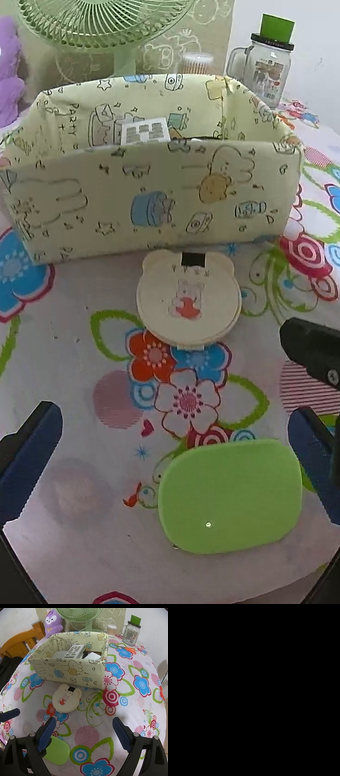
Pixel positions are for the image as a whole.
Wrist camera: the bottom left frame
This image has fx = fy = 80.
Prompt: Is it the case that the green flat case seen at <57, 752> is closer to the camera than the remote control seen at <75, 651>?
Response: yes

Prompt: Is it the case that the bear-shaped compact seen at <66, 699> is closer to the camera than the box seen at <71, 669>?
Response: no

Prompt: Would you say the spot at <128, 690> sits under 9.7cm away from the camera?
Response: no

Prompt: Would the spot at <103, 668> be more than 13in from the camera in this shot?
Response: no

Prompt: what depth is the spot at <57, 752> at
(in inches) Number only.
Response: 6

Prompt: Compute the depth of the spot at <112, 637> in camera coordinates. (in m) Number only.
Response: 0.37

